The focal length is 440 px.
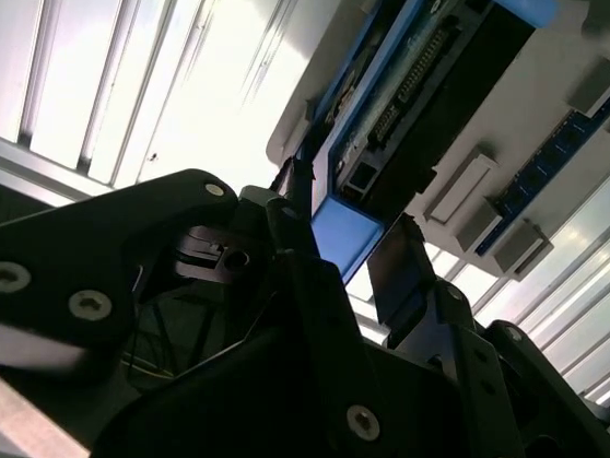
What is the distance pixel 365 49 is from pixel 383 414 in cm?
15.8

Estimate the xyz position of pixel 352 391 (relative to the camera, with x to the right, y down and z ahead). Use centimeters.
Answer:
(0.7, 2.5, 6.7)

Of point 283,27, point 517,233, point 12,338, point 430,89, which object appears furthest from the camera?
point 517,233

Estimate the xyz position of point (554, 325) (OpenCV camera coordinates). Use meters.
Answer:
(0.215, 0.083, 0.363)

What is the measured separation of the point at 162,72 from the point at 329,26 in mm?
107

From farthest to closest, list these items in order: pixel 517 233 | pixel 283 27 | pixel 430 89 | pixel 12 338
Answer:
pixel 517 233 > pixel 283 27 > pixel 430 89 > pixel 12 338

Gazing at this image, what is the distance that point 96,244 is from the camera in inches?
2.98

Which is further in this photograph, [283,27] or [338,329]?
[283,27]

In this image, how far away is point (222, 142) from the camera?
29.4 cm

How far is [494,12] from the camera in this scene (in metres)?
0.108

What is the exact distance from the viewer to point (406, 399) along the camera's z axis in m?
0.079

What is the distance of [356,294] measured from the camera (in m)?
0.351

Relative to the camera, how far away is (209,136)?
292mm

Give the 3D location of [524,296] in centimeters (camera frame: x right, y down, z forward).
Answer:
(18.0, 5.6, 34.9)

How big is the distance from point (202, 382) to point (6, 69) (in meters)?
0.296

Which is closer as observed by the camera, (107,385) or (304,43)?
(107,385)

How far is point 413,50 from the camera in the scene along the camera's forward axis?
0.123 meters

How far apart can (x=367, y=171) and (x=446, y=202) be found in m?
0.178

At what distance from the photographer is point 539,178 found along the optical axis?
266mm

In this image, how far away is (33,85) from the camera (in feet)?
0.920

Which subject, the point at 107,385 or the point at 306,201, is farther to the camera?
the point at 306,201

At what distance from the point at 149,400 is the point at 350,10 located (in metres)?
0.241
